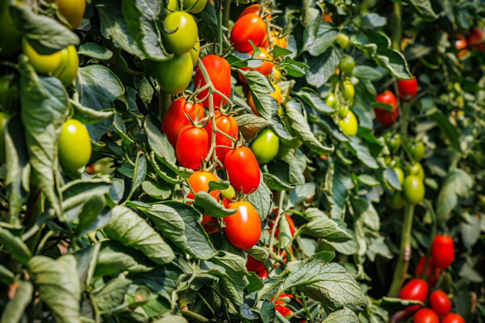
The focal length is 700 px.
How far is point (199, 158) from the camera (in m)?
0.970
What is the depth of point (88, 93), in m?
0.901
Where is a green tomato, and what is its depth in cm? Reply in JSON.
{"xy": [74, 145], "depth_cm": 79.2}
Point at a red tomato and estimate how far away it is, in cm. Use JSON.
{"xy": [216, 78], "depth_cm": 101.4}
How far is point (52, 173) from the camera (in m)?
0.769
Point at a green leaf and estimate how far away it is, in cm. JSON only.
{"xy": [138, 235], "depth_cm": 84.1}
